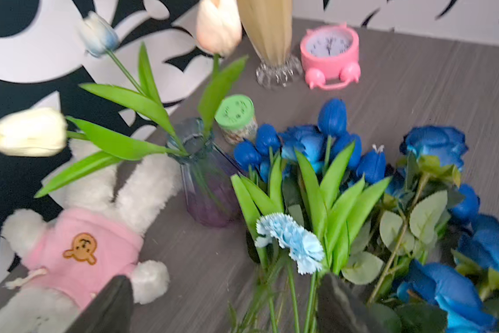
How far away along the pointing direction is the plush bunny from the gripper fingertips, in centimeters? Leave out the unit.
18.8

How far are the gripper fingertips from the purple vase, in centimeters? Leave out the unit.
26.2

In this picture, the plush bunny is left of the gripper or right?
left

